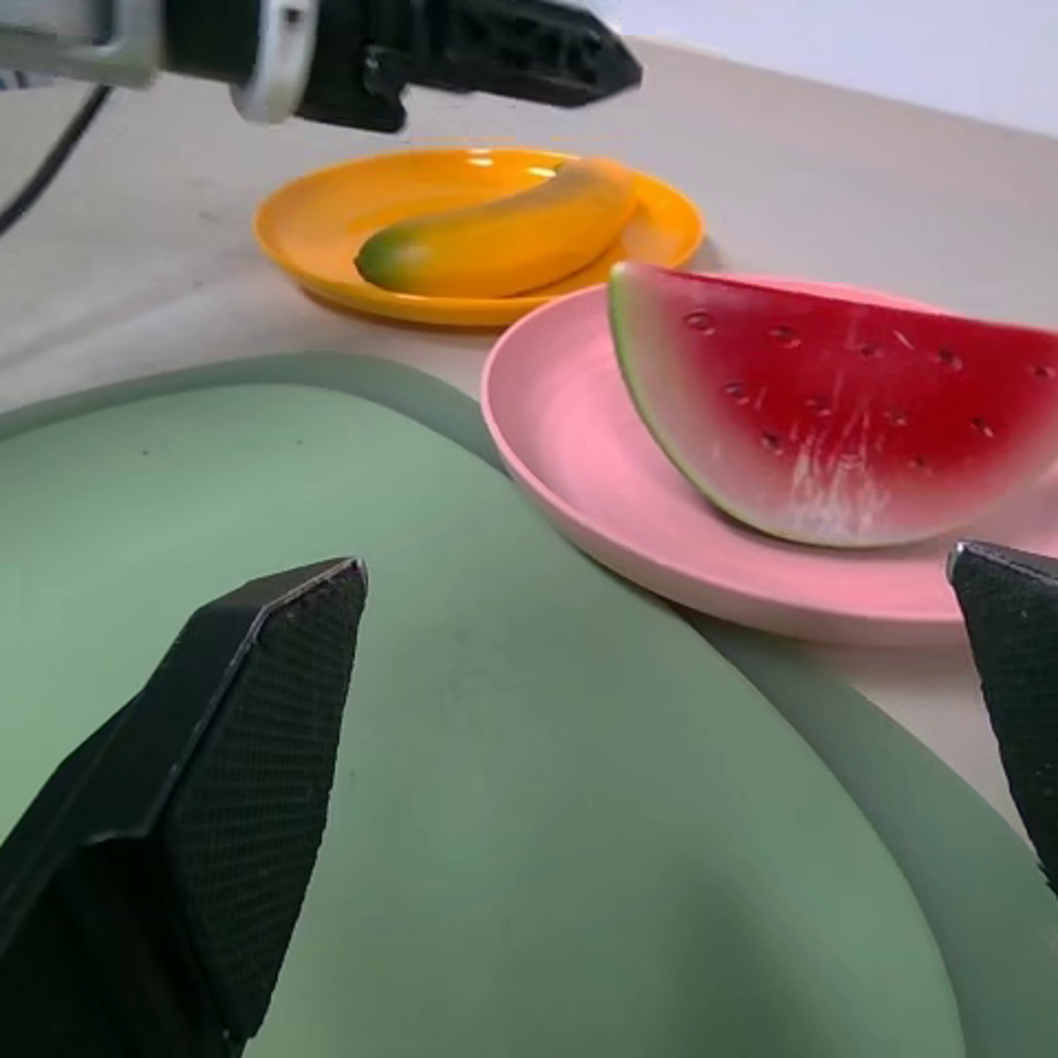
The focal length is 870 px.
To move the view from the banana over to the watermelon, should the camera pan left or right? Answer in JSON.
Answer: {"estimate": "right"}
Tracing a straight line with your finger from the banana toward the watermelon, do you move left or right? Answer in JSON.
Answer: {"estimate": "right"}
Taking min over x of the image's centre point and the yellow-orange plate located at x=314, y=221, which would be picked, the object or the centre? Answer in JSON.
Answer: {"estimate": "the object"}
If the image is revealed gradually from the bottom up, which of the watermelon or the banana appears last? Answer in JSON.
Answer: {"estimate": "the banana"}
